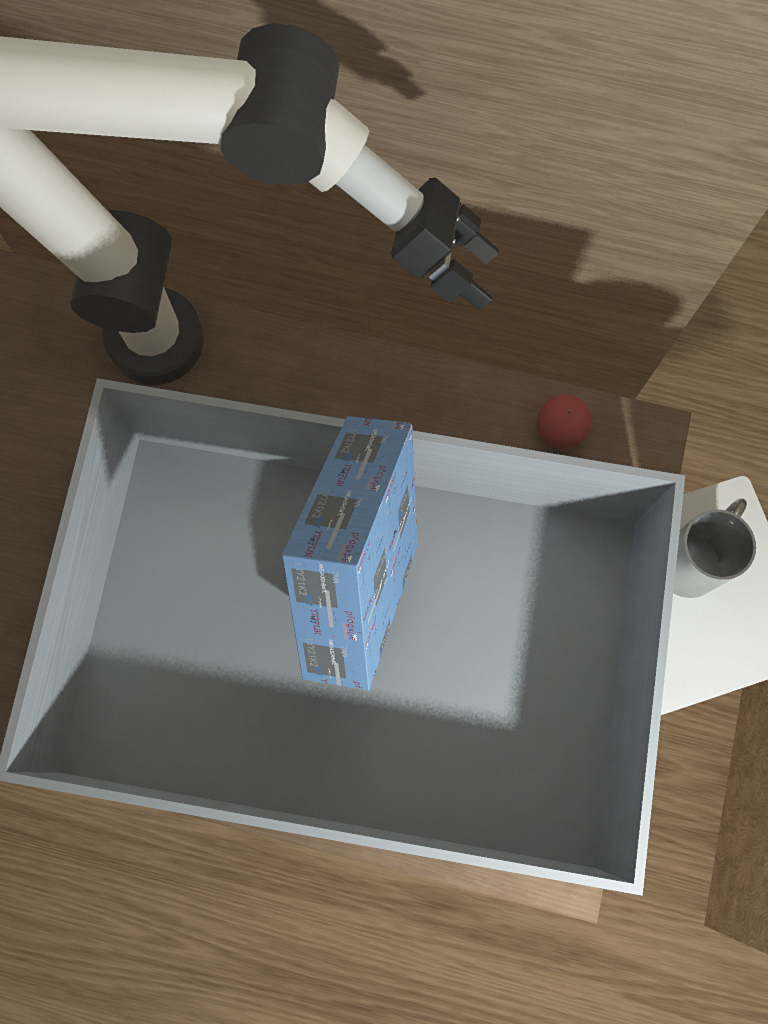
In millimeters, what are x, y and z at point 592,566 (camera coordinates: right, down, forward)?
(237, 62, 1175)

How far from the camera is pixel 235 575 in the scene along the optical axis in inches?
46.00

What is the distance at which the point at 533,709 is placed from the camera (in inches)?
44.68

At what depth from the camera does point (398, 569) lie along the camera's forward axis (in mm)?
991

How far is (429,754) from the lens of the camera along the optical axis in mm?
1122

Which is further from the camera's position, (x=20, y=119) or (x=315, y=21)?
(x=315, y=21)

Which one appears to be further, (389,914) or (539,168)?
(389,914)

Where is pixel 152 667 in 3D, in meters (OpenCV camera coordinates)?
(-0.256, 0.172, 1.142)

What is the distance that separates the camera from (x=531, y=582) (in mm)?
1170

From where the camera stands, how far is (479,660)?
3.765 feet

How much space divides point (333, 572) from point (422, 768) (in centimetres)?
36.9

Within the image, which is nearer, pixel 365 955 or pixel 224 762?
pixel 224 762

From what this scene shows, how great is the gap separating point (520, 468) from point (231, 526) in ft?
1.120

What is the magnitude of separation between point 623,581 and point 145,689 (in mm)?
548

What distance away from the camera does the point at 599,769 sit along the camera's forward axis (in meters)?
1.120

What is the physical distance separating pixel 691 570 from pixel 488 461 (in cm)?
24.2

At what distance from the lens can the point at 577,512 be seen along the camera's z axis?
3.904 feet
